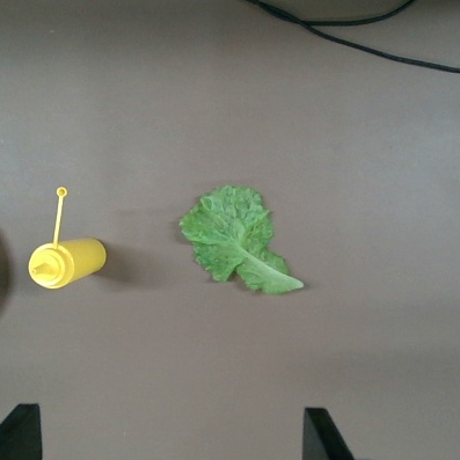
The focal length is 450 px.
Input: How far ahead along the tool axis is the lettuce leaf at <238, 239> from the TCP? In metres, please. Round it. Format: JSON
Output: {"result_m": 0.42}
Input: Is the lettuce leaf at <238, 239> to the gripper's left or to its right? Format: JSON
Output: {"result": "right"}
